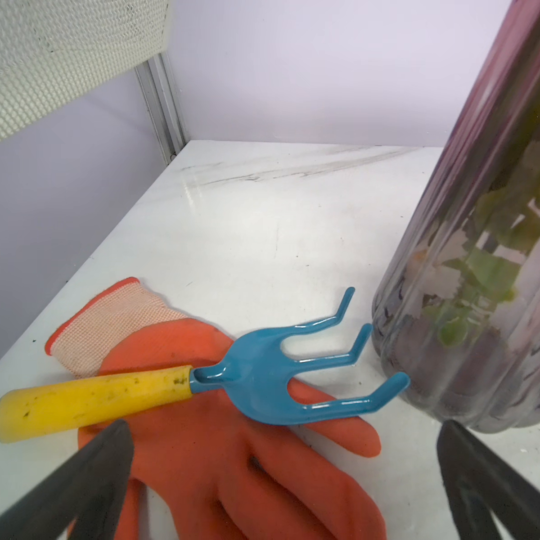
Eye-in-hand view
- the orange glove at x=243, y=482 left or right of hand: left
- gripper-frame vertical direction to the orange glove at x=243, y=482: down
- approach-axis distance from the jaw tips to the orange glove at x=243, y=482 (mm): 19
